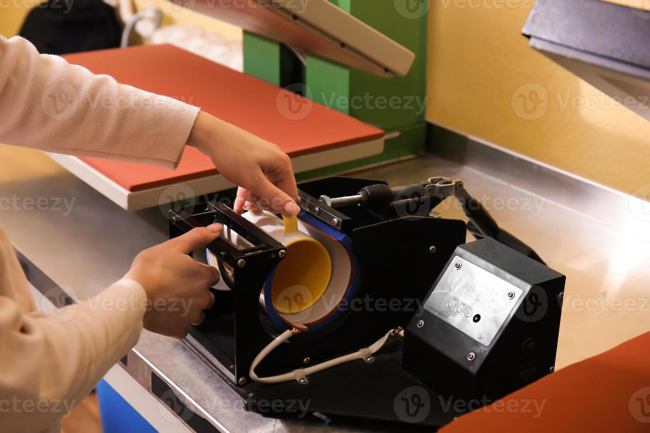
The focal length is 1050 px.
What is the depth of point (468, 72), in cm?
169.2
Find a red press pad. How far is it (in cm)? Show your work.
Pixel: (217, 102)
Edge pixels: (66, 58), (381, 135)
Size in the image = sqrt((381 - 66)^2 + (135 - 58)^2) = 324 px
Physical size ≈ 46.0 cm
Distance from the camera = focal length * physical size / size in the image = 1050 * 46.0 / 324 = 149.1 cm
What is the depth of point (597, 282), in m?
1.286
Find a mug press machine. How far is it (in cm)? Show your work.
Pixel: (384, 293)
Edge pixels: (215, 306), (560, 309)
Size in the image = sqrt((560 - 215)^2 + (309 - 306)^2) = 345 px
Physical size ≈ 33.6 cm
Distance from the camera = focal length * physical size / size in the image = 1050 * 33.6 / 345 = 102.3 cm
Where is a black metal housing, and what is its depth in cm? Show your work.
Pixel: (359, 328)
Edge pixels: (196, 351), (463, 239)
Size in the image = sqrt((463 - 196)^2 + (351 - 239)^2) = 290 px
Physical size ≈ 29.0 cm
Distance from the camera = focal length * physical size / size in the image = 1050 * 29.0 / 290 = 105.0 cm
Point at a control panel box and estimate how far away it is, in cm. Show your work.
Pixel: (485, 324)
Edge pixels: (427, 384), (544, 265)
Size in the image = sqrt((544 - 427)^2 + (384 - 265)^2) = 167 px
Physical size ≈ 15.7 cm
Distance from the camera = focal length * physical size / size in the image = 1050 * 15.7 / 167 = 98.7 cm
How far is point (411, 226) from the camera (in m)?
1.055
